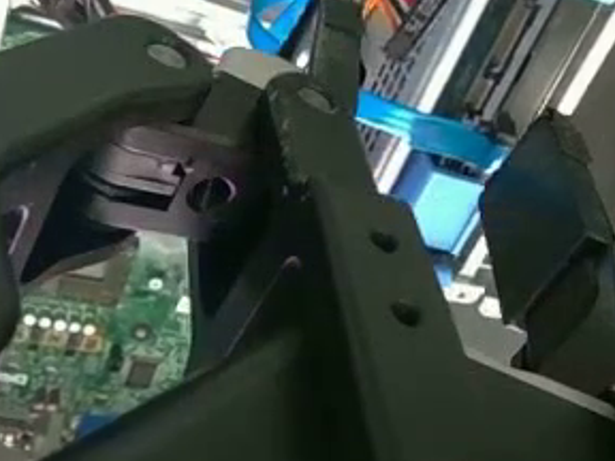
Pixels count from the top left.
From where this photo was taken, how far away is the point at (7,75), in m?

The point at (7,75) sits about 0.091 m away.

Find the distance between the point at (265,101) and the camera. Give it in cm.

Estimated at 11.4 cm.

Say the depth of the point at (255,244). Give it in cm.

11.1 cm, roughly.

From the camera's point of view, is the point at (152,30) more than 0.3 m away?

nope

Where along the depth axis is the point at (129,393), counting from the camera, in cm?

About 49.2 cm from the camera.

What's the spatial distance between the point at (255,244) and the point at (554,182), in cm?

~5.7 cm

